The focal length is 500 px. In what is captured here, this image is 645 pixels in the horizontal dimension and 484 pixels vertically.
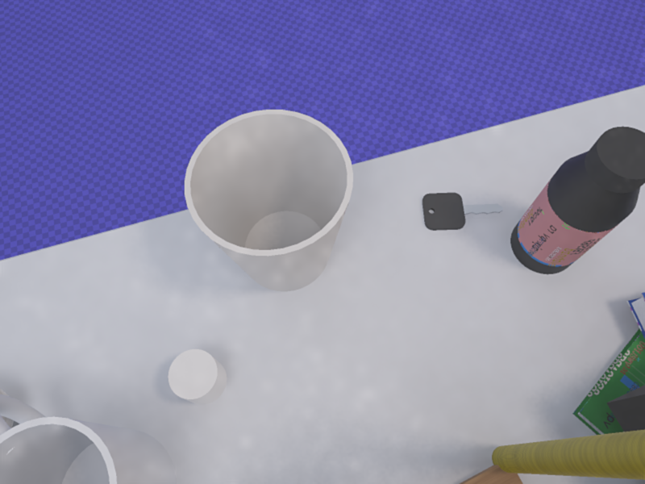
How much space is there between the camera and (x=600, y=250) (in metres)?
0.339

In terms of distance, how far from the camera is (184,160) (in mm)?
1120

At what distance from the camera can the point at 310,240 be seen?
24.4cm

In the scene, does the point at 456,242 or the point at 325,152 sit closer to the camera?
the point at 325,152

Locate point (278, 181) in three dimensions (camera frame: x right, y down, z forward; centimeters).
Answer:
(-2.8, -3.9, 32.4)

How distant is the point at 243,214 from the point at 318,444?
14.9 cm

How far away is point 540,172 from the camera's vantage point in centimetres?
36.4

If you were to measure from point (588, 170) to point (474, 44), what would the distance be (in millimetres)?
1108

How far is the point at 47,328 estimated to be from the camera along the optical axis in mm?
327

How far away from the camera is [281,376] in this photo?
311mm

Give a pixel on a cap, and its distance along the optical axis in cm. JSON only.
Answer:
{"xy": [197, 377], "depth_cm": 28.5}

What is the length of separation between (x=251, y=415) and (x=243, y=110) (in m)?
0.972

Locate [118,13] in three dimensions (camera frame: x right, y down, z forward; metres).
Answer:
(-0.530, -0.595, 1.310)

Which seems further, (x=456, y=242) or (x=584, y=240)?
(x=456, y=242)

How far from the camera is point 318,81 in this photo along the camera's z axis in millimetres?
1201

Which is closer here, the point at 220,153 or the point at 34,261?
the point at 220,153

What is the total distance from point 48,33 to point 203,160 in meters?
1.295

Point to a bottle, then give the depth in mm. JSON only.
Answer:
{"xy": [582, 202], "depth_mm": 259}

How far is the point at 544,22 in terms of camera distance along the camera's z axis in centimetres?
125.7
